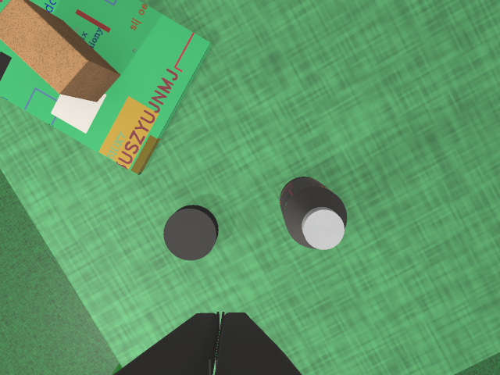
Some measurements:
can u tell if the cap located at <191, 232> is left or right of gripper left
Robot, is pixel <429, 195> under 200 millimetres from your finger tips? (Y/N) N
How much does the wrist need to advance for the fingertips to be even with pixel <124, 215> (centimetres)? roughly 32.6 centimetres
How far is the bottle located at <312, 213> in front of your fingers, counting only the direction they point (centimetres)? roughly 17.1 centimetres
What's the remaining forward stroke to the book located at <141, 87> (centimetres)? roughly 31.1 centimetres
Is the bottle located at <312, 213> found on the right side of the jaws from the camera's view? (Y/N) Y
